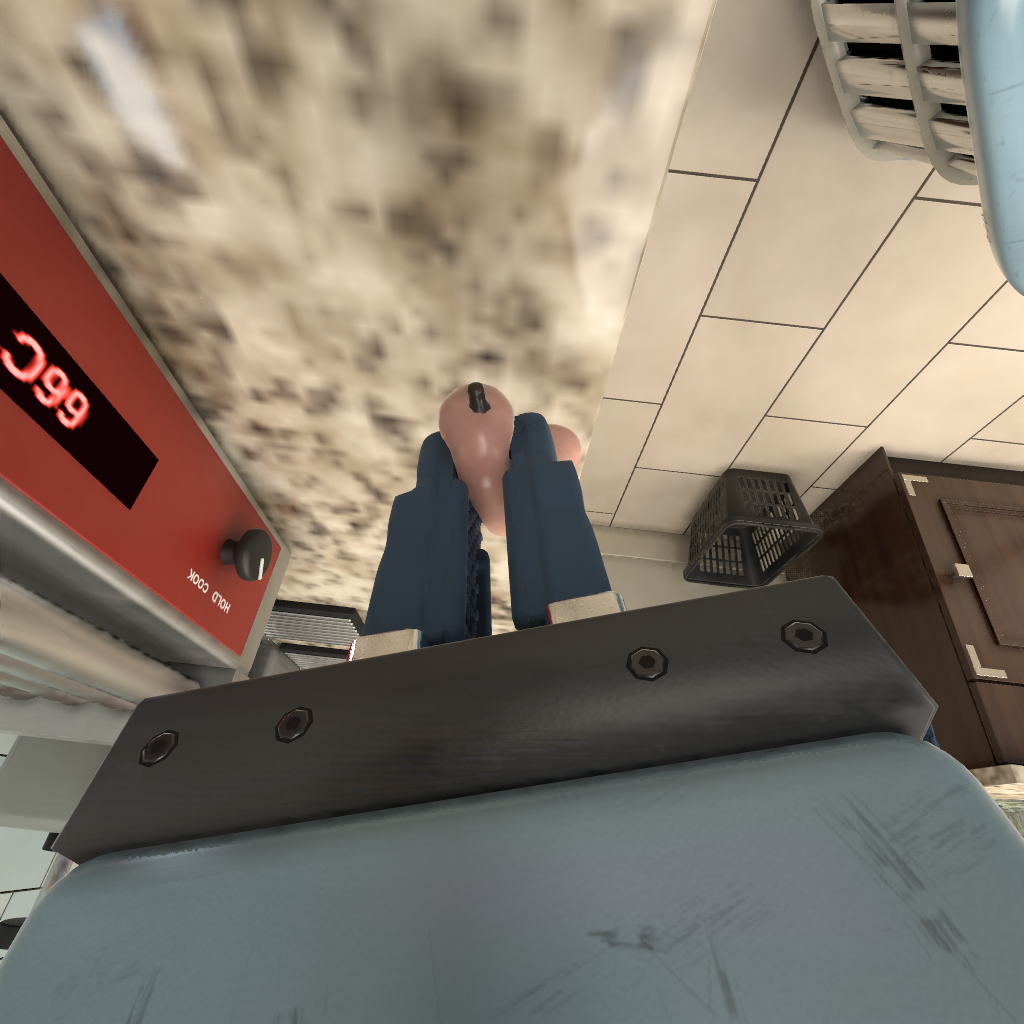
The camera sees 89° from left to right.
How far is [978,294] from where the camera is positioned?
112.7 centimetres

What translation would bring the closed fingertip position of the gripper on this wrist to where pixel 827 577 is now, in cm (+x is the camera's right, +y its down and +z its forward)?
(4.5, 2.2, -8.8)

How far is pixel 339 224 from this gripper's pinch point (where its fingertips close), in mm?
119

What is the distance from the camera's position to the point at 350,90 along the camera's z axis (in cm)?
16.0

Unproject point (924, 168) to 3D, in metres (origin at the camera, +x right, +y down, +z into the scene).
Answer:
(0.742, -0.618, 0.938)

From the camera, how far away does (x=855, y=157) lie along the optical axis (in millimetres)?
934

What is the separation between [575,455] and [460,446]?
9.9cm

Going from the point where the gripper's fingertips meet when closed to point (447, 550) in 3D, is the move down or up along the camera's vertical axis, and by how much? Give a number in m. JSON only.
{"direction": "down", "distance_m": 0.021}

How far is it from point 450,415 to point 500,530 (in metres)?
0.039

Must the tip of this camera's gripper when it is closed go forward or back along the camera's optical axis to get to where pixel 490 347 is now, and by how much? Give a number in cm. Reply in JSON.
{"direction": "forward", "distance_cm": 8.5}

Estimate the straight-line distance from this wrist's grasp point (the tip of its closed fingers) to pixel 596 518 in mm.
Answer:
1914

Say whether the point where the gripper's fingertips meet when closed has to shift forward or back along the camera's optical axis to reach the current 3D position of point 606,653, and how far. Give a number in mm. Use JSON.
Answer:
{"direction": "back", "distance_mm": 90}

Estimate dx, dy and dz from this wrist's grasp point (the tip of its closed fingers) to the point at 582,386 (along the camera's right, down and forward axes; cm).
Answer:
(4.0, -4.7, 10.0)

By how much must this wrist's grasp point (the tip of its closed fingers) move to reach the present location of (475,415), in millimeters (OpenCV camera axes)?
(-3, -8, -34)

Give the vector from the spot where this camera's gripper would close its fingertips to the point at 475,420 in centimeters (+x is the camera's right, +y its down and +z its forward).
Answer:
(-0.3, -0.7, -3.4)

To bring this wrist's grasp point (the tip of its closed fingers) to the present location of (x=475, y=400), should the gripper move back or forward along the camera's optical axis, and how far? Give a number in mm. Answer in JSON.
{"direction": "back", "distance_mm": 35}

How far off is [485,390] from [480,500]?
27 millimetres

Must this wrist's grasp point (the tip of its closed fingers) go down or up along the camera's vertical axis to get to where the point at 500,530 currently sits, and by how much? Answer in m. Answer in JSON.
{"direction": "down", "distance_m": 0.019}

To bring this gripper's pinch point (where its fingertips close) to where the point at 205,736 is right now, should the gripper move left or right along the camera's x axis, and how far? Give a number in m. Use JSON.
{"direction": "left", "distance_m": 0.033}

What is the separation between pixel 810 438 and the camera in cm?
154.9
